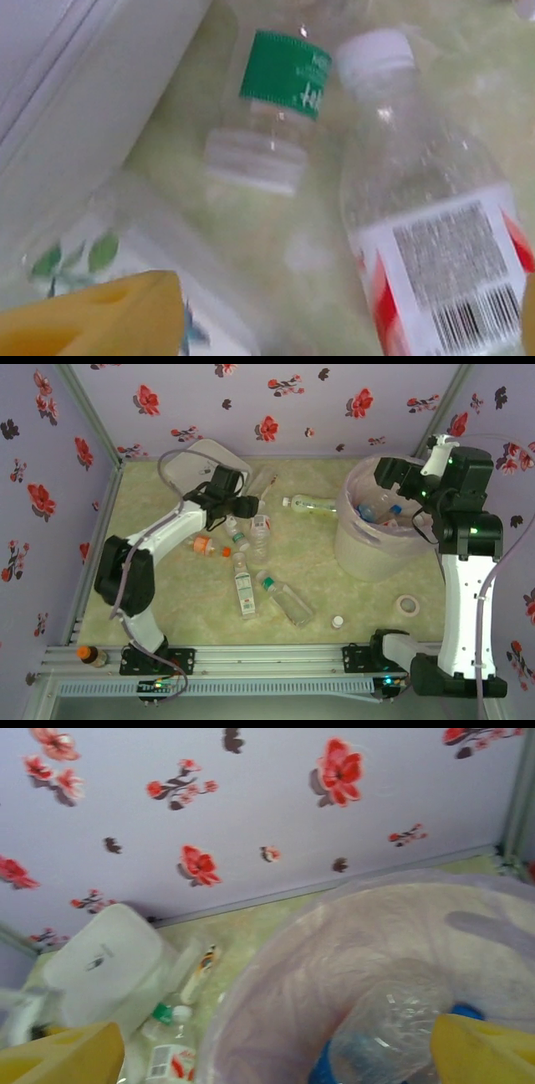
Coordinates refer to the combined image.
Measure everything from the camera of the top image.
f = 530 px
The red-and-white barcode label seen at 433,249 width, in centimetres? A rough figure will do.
6 cm

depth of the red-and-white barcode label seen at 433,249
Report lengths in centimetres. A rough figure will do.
18 cm

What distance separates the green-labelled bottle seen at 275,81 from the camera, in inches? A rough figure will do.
8 in

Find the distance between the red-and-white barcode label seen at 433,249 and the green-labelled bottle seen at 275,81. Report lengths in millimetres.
83 mm

